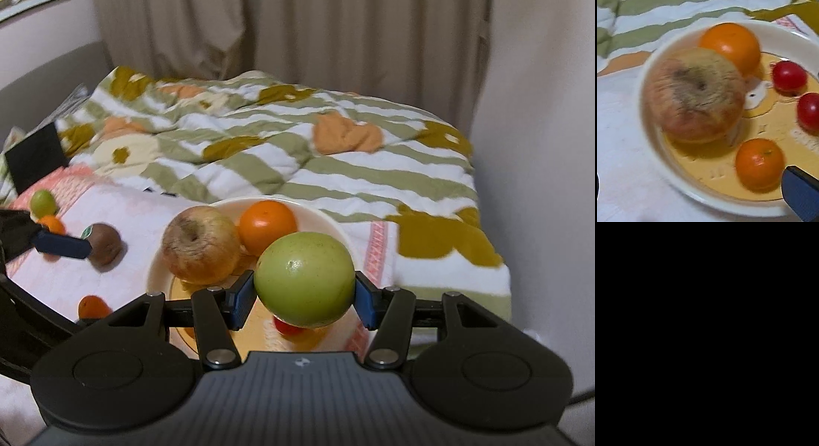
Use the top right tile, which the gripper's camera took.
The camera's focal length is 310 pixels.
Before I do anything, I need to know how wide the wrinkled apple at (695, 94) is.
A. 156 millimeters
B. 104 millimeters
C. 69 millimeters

C

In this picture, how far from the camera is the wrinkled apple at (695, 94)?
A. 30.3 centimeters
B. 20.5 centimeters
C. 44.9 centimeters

B

